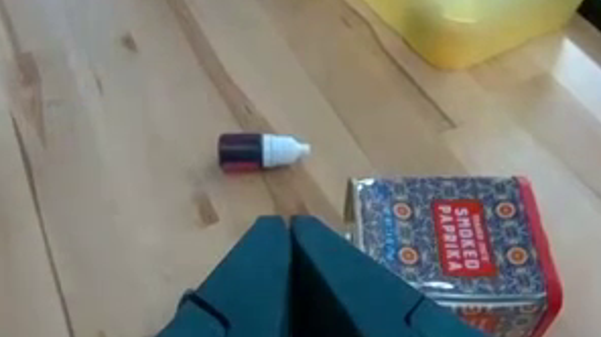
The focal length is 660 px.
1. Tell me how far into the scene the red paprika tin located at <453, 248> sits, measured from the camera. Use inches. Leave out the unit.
11.2
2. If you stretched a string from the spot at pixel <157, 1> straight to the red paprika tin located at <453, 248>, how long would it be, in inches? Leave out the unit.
10.9
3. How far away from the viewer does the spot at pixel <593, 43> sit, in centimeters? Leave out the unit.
42.8
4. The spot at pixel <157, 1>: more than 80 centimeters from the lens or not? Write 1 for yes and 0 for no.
0
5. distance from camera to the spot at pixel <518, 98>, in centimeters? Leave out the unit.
39.9
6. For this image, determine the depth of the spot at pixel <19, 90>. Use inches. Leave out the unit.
15.6
